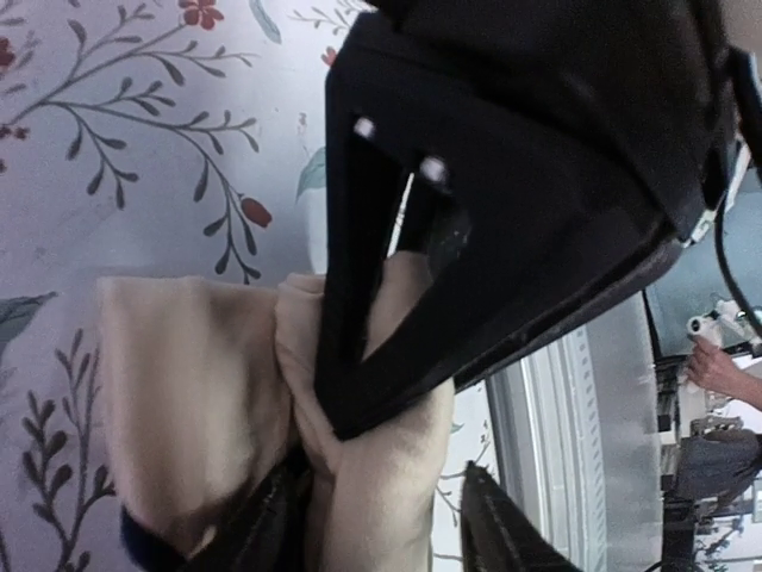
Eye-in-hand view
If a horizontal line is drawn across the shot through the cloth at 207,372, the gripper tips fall below it.
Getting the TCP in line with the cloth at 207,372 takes 40 millimeters left and 30 millimeters up.
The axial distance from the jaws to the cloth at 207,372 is 7 millimeters.
